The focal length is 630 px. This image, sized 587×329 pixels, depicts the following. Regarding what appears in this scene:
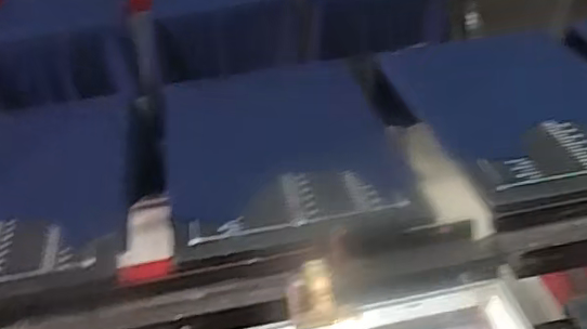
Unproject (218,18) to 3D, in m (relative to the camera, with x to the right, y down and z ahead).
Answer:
(-0.204, -0.394, 1.703)

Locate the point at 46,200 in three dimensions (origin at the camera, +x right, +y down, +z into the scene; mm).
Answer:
(-404, 59, 1027)

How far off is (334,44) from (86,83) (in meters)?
0.70

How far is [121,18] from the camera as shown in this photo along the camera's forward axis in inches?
77.82

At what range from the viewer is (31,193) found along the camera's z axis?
1.03 m

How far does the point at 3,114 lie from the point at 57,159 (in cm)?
84.3

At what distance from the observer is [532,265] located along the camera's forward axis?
0.82 m

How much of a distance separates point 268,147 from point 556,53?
25.36 inches

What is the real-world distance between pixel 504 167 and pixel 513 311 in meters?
0.33

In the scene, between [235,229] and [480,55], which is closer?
[235,229]

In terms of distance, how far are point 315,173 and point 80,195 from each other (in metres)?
0.38

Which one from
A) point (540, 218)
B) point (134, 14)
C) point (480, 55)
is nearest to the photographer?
point (540, 218)

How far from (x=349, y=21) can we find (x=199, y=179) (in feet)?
2.99

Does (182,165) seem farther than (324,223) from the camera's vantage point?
Yes

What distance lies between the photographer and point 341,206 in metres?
0.94

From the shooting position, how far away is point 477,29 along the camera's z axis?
93.26 inches

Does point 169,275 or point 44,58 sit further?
point 44,58

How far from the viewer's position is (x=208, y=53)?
1737 millimetres

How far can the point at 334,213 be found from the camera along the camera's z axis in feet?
3.06

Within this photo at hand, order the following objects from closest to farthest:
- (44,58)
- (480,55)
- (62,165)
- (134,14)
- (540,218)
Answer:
(540,218) → (62,165) → (480,55) → (44,58) → (134,14)

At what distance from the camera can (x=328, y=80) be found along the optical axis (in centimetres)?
127.3

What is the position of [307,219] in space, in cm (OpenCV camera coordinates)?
(2.0, 8.1, 93.7)

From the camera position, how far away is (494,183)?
96.7 cm
